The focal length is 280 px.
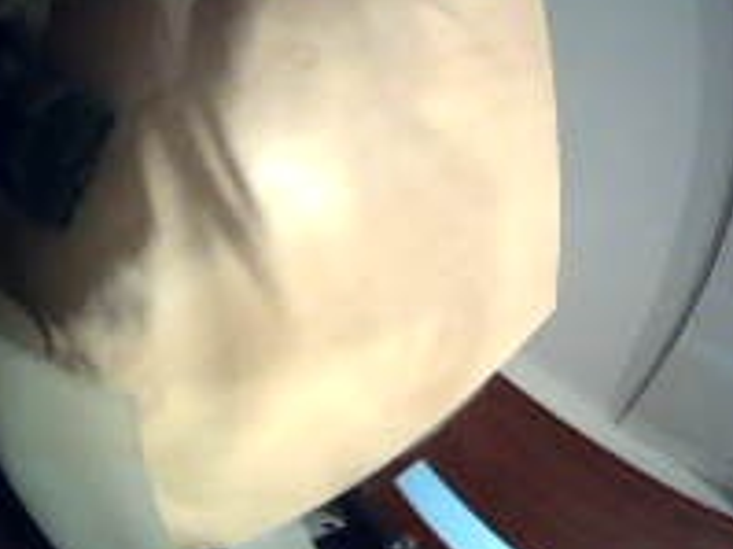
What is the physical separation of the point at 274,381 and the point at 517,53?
187mm

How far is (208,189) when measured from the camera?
76mm

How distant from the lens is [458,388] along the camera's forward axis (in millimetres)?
189

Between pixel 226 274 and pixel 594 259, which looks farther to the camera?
pixel 594 259

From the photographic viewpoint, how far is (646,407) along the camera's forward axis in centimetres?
64.0

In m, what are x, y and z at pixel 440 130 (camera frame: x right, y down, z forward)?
(0.027, -0.057, 0.097)

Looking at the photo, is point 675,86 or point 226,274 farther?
point 675,86

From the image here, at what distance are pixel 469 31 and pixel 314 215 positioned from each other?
0.097m

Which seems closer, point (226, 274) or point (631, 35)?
point (226, 274)

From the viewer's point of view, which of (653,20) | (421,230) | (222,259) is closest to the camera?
(222,259)

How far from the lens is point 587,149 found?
444 mm

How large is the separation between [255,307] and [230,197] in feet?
0.127

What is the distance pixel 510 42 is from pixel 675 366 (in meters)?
0.974

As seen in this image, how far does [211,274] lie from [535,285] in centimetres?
20.0

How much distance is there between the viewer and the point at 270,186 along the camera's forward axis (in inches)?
3.27

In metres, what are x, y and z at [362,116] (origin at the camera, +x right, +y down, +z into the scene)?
(-0.003, -0.052, 0.083)

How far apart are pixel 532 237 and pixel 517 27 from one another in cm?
12.6

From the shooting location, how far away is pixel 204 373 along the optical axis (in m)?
0.100

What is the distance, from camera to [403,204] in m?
0.105

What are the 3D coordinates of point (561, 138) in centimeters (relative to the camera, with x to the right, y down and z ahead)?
(45.1, -31.5, 48.8)

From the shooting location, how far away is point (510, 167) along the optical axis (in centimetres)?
12.1

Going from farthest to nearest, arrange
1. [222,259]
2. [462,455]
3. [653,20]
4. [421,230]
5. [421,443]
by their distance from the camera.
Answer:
1. [421,443]
2. [462,455]
3. [653,20]
4. [421,230]
5. [222,259]

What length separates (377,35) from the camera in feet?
0.233
